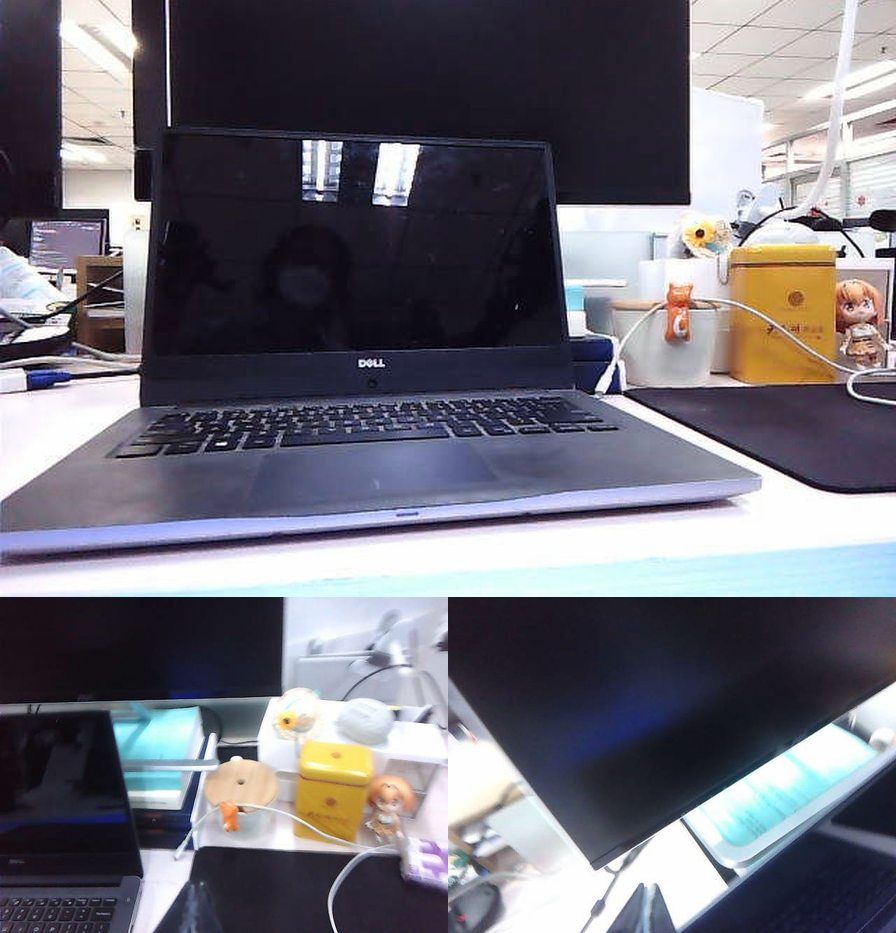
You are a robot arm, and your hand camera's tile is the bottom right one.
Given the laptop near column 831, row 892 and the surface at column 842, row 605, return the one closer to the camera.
Should be the surface at column 842, row 605.
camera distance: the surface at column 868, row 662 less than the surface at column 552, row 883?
Yes
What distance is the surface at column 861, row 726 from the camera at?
Around 57.2 centimetres.
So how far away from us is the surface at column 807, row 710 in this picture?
Roughly 34.4 centimetres from the viewpoint.
